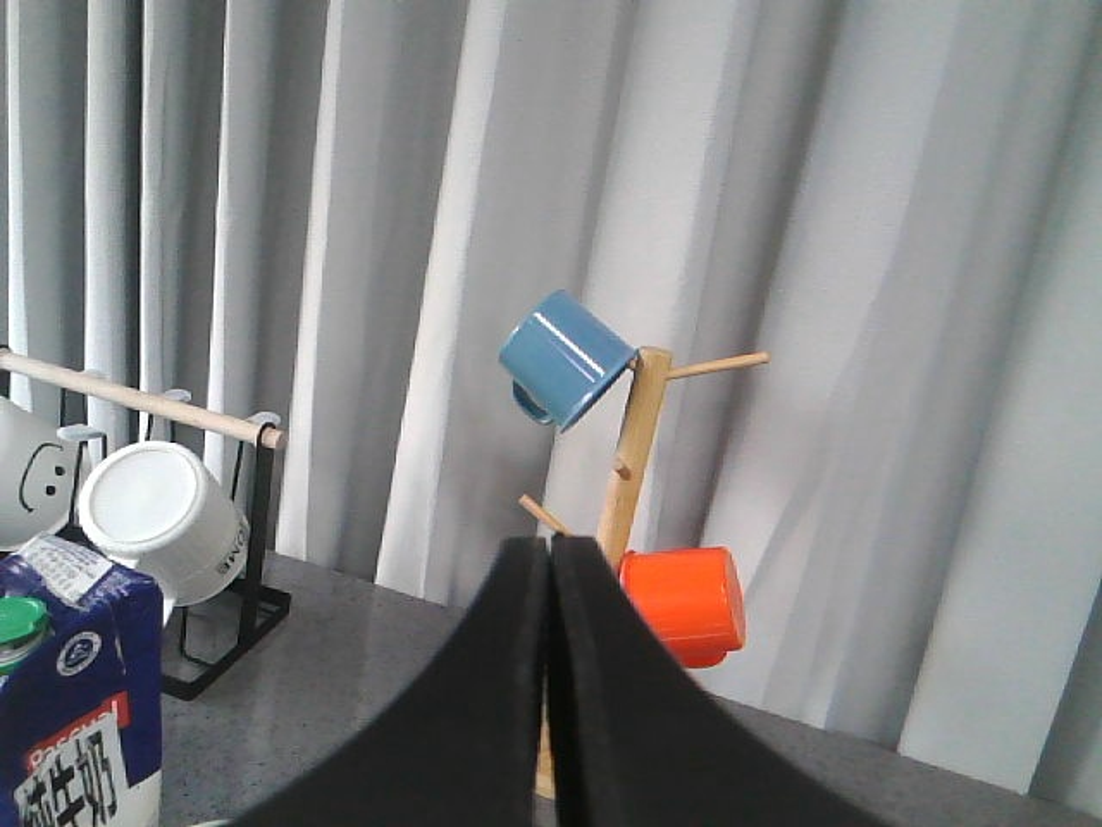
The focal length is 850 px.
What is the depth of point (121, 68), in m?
0.700
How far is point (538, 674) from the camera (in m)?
0.082
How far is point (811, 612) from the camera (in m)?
0.655
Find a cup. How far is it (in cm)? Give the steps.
Pixel: (560, 354)
Opposite edges: (517, 325), (598, 397)
Span in the image = √((598 - 517)² + (397 - 325)²) = 108 px
Actual span ≈ 7.1 cm
Depth = focal length × actual span / span in the image = 850 × 7.1 / 108 = 55.9 cm
